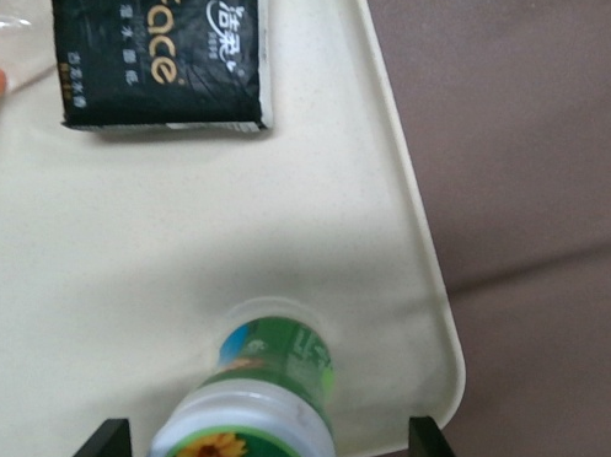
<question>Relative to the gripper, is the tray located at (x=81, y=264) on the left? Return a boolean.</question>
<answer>true</answer>
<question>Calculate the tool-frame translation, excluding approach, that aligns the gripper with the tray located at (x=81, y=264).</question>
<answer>left: 8.8 centimetres; up: 4.4 centimetres</answer>
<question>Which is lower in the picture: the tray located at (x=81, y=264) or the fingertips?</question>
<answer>the fingertips</answer>
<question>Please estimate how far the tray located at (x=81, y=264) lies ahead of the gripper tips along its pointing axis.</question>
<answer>5.7 centimetres</answer>
